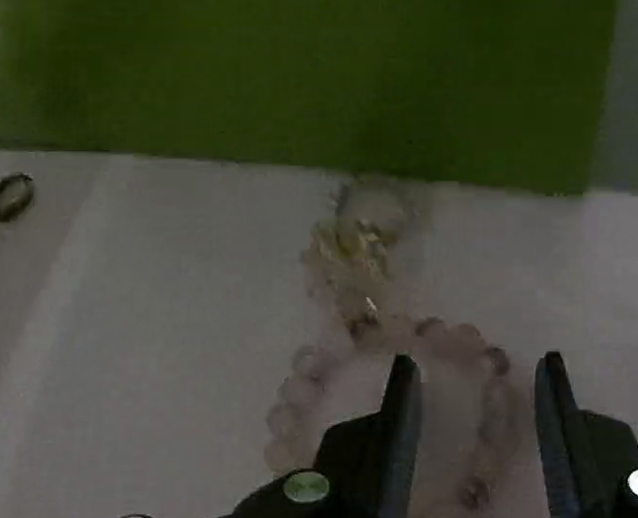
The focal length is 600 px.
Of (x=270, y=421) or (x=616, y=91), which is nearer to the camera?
(x=270, y=421)

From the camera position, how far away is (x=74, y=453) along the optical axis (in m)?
0.147

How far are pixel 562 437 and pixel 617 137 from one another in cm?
10.1

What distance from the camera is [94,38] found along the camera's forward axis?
0.473 feet

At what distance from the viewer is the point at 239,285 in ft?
0.520

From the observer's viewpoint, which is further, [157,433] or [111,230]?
[111,230]

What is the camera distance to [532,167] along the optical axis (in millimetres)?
137

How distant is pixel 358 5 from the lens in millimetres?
110

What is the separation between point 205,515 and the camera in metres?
0.130

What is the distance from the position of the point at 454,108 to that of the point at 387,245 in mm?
41

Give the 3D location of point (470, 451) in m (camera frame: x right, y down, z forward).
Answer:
(0.031, 0.042, 0.121)

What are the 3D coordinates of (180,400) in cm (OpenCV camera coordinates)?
(-3.6, 3.5, 14.7)

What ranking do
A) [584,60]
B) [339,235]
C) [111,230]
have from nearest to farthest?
[584,60] < [339,235] < [111,230]

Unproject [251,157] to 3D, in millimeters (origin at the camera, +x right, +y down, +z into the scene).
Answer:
(-21, -29, 173)

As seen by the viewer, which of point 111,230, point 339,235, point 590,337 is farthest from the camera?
point 111,230

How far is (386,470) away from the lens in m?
0.088

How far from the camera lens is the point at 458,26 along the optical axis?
0.107 m

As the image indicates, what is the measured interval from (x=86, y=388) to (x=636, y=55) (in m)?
0.195

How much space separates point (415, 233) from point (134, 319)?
82 mm

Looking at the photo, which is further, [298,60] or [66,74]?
[66,74]

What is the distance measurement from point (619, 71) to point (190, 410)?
0.159m

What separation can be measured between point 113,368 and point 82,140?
0.273 ft

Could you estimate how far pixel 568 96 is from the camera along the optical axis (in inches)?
4.43
